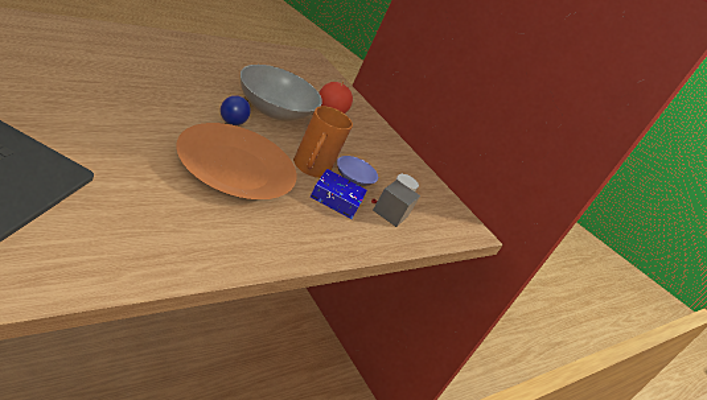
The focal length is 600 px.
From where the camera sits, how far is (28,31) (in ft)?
3.607

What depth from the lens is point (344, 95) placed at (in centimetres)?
129.8

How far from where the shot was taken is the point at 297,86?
130.1 cm

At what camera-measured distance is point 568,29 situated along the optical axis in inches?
49.93

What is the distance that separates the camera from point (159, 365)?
1582 mm

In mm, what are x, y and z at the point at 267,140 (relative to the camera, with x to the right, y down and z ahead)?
(-159, -110, 1104)

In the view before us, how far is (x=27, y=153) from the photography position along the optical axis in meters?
0.830

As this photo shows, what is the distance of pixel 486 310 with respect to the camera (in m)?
1.475

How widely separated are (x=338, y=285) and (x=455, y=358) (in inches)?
18.73

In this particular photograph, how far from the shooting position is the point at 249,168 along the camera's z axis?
1.041 meters

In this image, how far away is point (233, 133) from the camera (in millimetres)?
1086

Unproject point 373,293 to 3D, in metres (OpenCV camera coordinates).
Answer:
(0.056, 0.272, 1.782)

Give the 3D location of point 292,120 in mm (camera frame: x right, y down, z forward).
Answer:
(-124, -161, 1216)
